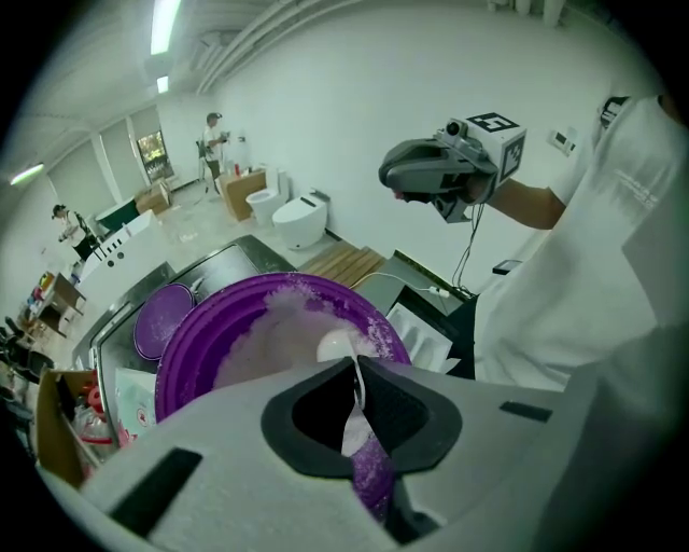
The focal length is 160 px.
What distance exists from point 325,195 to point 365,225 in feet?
2.093

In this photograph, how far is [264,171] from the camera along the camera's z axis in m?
2.035

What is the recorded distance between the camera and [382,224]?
155.1 cm

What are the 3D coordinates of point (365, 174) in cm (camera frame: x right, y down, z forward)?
(14.5, -95.9, 137.3)

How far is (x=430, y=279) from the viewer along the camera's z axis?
144.3cm

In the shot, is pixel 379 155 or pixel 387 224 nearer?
pixel 379 155

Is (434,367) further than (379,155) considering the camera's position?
No

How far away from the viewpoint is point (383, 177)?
15.4cm

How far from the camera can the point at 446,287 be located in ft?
4.449

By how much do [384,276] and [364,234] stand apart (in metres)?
0.575

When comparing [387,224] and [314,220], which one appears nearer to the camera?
[387,224]

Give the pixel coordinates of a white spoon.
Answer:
(337, 347)

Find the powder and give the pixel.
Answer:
[281, 329]

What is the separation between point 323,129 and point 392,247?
1.441 m

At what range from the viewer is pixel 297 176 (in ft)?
6.368

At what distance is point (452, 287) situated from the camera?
4.332ft

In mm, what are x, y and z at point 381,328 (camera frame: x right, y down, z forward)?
(23, 38, 115)

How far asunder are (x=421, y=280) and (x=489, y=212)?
795 millimetres

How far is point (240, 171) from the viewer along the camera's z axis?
2.033 m
